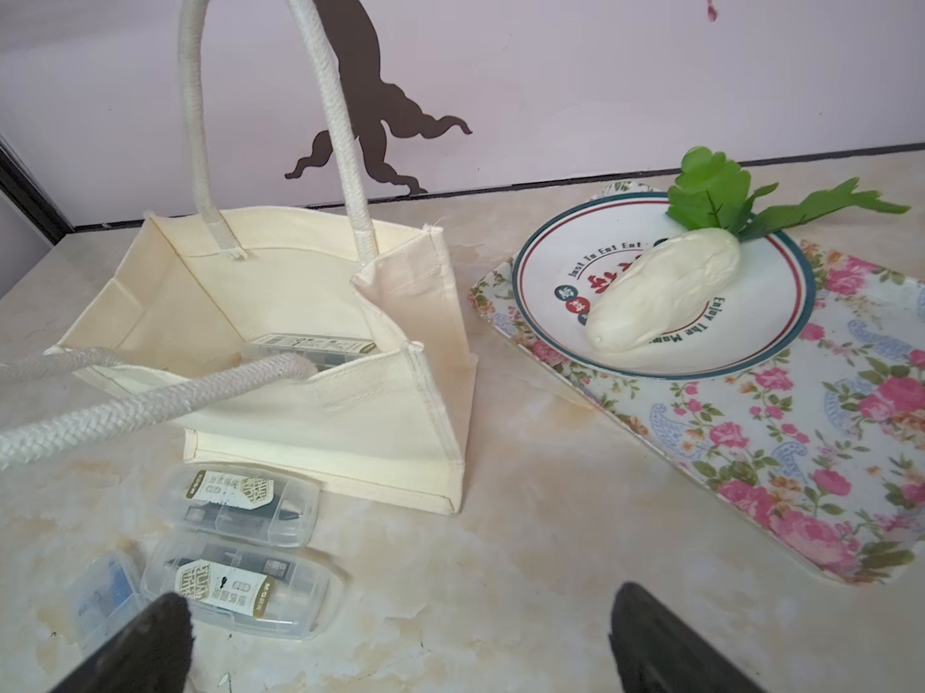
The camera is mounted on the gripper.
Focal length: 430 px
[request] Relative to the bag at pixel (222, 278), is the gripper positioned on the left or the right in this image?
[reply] right
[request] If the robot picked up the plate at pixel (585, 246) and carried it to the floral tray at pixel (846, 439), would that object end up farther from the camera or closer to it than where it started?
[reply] closer
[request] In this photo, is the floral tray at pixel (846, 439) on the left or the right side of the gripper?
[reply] right
